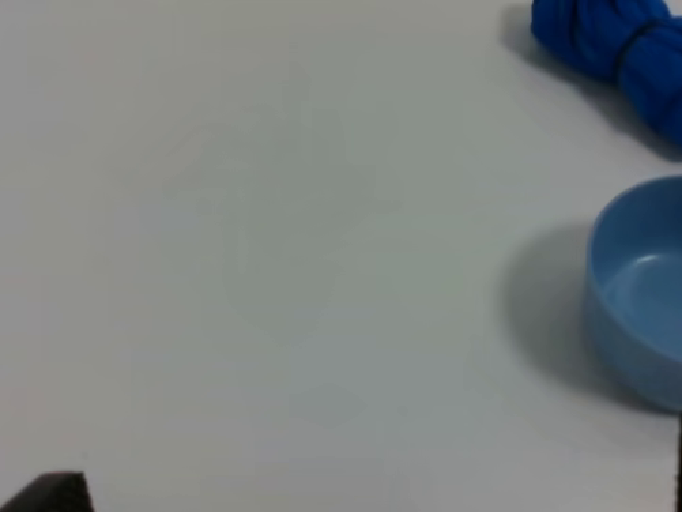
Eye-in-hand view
What's the spatial distance between the surface at (143, 421) and the surface at (4, 30) (inches)?
13.7 inches
Can you tell how far the surface at (110, 183) is from the camera (inches)?
19.6 inches
Is the surface at (4, 30) farther from the camera than the surface at (143, 421), or is it the other way around?
the surface at (4, 30)
